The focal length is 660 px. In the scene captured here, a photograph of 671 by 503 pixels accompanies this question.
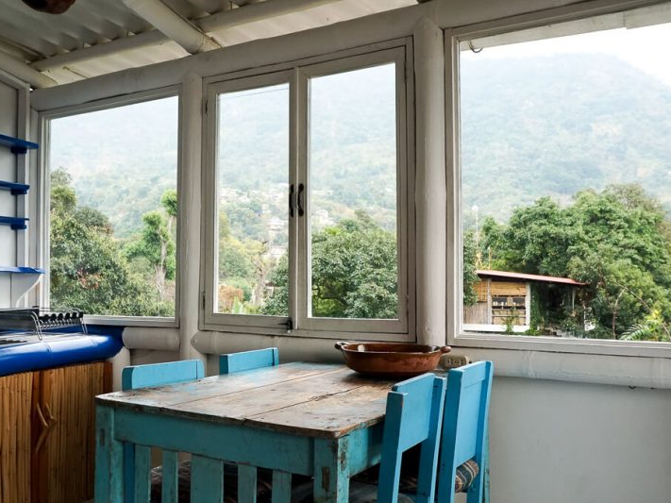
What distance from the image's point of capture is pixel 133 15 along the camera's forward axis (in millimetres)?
3986

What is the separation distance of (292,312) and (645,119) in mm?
1884

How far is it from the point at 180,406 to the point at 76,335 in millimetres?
2166

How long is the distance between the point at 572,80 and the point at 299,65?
1367 mm

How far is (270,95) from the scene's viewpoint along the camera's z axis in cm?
373

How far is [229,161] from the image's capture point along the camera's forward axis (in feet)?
12.6

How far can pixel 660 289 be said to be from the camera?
9.50 ft

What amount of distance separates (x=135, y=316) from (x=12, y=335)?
729 mm

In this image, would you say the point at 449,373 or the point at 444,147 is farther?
the point at 444,147

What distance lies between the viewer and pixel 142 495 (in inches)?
78.7

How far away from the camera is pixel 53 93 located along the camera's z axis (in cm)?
432

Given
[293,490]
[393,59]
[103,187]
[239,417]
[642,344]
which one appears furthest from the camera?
[103,187]

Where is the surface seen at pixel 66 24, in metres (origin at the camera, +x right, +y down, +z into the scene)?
(-1.69, -1.43, 4.08)

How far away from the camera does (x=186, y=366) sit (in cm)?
252

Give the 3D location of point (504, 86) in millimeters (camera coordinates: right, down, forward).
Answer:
(794, -781, 3238)

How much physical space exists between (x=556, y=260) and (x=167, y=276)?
2.25 metres

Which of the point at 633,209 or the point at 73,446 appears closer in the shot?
the point at 633,209

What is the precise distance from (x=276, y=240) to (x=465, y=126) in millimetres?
1163

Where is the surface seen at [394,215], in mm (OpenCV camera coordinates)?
(293, -179, 3365)

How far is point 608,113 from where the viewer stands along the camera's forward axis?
3041 millimetres

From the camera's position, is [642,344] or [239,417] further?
[642,344]

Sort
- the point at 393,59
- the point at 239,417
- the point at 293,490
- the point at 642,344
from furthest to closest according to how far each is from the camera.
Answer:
the point at 393,59
the point at 642,344
the point at 293,490
the point at 239,417

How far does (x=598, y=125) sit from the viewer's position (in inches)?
120
